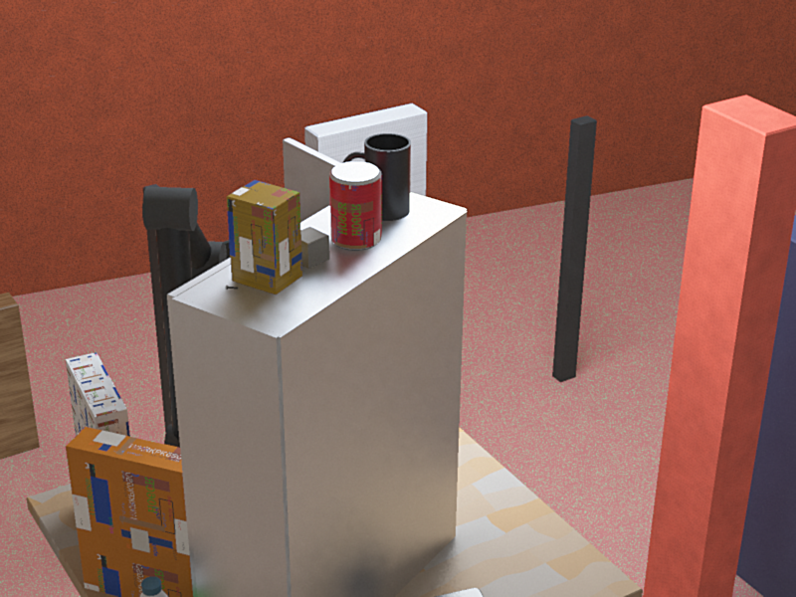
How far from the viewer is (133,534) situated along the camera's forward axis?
2191mm

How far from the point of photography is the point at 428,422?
2200 mm

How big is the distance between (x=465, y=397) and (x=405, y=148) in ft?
7.912

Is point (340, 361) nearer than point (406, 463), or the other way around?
point (340, 361)

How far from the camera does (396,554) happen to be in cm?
224.0

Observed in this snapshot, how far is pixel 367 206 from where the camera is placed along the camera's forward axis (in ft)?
6.413

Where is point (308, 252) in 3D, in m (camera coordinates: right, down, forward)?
(-0.124, -0.065, 1.926)

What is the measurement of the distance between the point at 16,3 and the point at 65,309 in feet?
3.503

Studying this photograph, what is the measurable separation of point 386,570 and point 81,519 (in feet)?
1.634

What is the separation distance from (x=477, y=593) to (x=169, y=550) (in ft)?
1.667

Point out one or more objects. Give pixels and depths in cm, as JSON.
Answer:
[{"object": "mug", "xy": [392, 170], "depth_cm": 203.4}, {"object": "can", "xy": [355, 206], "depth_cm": 194.9}]

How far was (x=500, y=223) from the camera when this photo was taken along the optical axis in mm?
5457

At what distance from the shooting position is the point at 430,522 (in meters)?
2.313

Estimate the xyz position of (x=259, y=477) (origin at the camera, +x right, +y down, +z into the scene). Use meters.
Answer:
(-0.192, 0.248, 1.913)

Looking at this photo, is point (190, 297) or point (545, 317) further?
point (545, 317)

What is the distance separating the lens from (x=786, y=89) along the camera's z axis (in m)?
5.810

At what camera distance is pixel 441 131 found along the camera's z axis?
5.272m

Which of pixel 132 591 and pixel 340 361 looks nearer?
pixel 340 361
